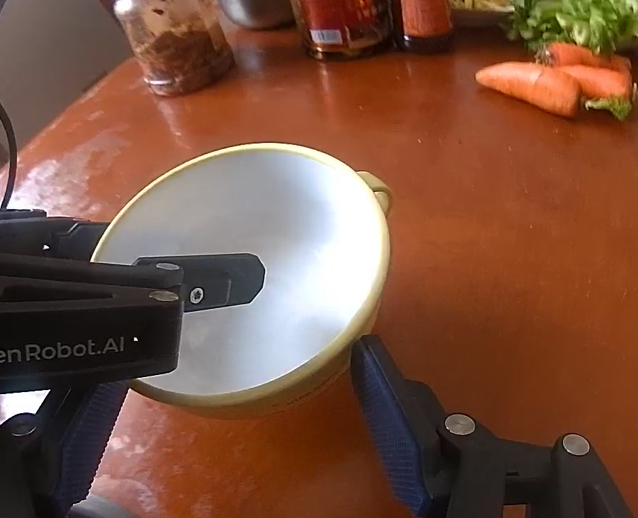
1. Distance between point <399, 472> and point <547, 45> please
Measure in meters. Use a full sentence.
The real-world distance between point <399, 472> and point <547, 45> is approximately 0.357 meters.
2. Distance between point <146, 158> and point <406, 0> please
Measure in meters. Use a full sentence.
The real-world distance between point <146, 158> and point <406, 0> is approximately 0.270 meters.
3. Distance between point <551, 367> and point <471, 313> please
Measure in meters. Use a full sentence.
The real-world distance between point <551, 367> and point <471, 313> is approximately 0.049 meters.
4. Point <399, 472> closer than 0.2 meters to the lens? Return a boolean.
true
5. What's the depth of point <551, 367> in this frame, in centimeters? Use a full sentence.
In this image, the depth of point <551, 367> is roughly 17.1 centimeters.
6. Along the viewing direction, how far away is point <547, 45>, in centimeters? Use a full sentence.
The depth of point <547, 45> is 29.0 centimeters.
